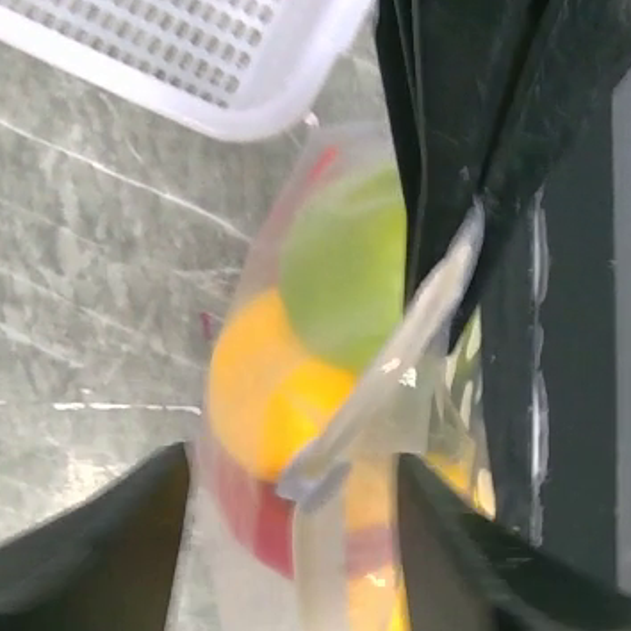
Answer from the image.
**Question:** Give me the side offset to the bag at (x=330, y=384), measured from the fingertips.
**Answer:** 0.009 m to the right

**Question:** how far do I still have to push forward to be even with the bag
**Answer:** 0.064 m

